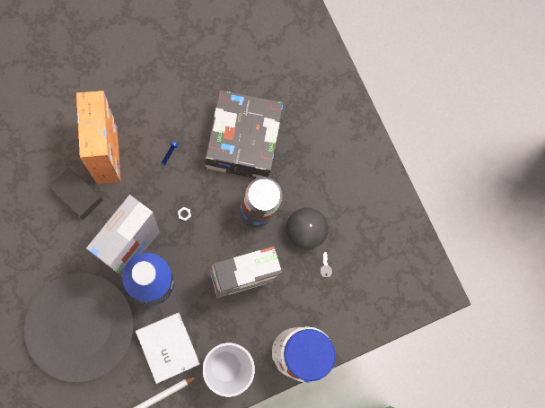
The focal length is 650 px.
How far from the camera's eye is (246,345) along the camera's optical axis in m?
1.014

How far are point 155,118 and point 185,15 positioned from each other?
192 millimetres

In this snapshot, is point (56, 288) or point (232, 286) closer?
point (232, 286)

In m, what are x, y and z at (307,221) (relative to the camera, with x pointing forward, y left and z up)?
(0.996, -0.053, -0.027)

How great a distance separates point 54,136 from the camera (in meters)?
1.043

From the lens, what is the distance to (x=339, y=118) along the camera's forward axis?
110.5 centimetres

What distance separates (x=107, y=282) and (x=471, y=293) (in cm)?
132.3

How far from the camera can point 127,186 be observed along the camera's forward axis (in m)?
1.041

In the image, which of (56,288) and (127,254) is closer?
(127,254)

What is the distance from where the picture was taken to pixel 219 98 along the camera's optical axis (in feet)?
3.343

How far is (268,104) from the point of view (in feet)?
3.366

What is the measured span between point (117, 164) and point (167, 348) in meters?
0.291

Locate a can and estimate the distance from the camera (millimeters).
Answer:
(260, 202), 924 millimeters

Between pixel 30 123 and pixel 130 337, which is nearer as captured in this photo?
pixel 130 337

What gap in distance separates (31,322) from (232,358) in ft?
1.007

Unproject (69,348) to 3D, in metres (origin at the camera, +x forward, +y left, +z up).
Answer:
(0.979, 0.307, -0.219)

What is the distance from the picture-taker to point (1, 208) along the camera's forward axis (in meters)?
1.011

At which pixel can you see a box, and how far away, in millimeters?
(75,193), 1000 millimeters

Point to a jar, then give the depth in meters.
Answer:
(303,354), 0.888 meters

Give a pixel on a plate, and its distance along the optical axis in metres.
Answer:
[78,327], 0.986 metres

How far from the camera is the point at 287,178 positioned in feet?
3.524
